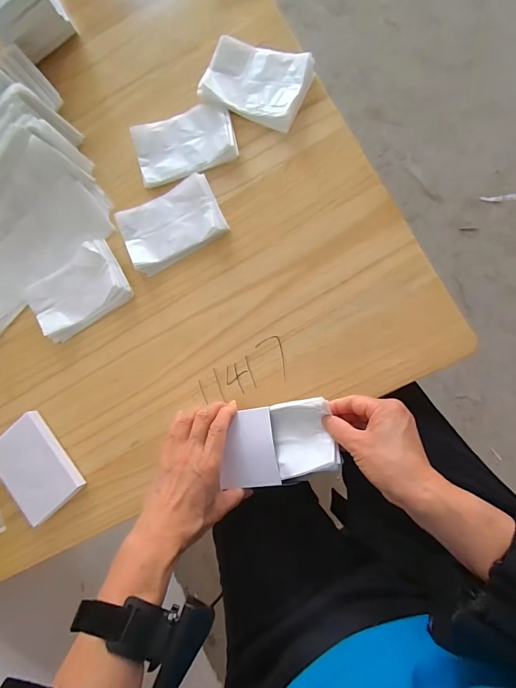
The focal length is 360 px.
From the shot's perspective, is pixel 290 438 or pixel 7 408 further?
pixel 7 408

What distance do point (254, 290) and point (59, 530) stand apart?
398mm

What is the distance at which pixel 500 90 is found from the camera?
0.91 meters

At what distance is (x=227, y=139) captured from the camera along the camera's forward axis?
1.472 feet

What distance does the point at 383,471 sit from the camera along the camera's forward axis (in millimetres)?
300

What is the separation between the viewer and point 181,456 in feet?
1.22

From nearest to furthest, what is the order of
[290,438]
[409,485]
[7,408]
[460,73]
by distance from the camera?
[409,485] < [290,438] < [7,408] < [460,73]

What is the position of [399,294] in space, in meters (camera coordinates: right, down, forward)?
(0.160, -0.056, 0.412)

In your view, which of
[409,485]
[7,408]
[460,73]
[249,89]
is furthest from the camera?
[460,73]

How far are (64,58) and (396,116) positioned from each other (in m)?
0.75

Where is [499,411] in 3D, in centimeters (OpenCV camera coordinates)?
(54.7, 15.4, 82.6)

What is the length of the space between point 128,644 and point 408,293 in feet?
1.35

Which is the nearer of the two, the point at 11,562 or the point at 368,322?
the point at 368,322

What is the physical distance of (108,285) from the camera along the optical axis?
0.47 metres

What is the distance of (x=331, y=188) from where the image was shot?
1.442 feet

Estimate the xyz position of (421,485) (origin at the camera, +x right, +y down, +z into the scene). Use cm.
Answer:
(12.9, 11.1, 28.7)

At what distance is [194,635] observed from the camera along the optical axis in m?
0.31

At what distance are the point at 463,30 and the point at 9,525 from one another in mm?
1250

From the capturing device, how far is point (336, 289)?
431 mm

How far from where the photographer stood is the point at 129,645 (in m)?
0.27

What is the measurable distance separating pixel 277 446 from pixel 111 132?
0.48 meters

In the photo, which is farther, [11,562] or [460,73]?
[460,73]

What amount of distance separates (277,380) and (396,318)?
0.503 ft
